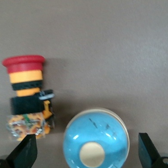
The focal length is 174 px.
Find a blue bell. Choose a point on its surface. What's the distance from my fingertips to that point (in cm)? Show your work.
Where the fingertips would meet: pixel (87, 136), depth ≈ 16.4 cm
Blue bell: pixel (96, 146), depth ≈ 14.4 cm
Forward = object depth - fingertip depth = 14.4 - 16.4 = -2.0 cm
Right of the fingertips ≈ 0.9 cm
Down from the fingertips ≈ 0.1 cm
Straight-line distance = √(forward² + right² + down²) = √((-2.0)² + 0.9² + 0.1²) = 2.2 cm
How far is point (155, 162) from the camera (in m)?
0.10
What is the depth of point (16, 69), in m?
0.16
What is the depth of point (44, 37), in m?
0.19
